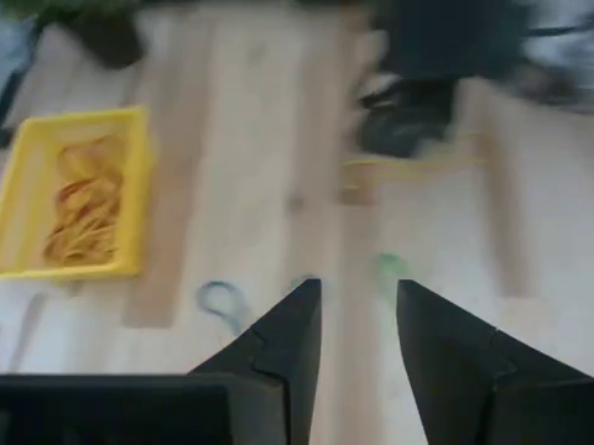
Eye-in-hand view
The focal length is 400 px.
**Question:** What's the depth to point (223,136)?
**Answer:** 417 mm

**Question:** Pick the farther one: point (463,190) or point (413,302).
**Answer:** point (463,190)

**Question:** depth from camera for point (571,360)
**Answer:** 289 mm

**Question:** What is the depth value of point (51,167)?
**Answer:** 395 mm

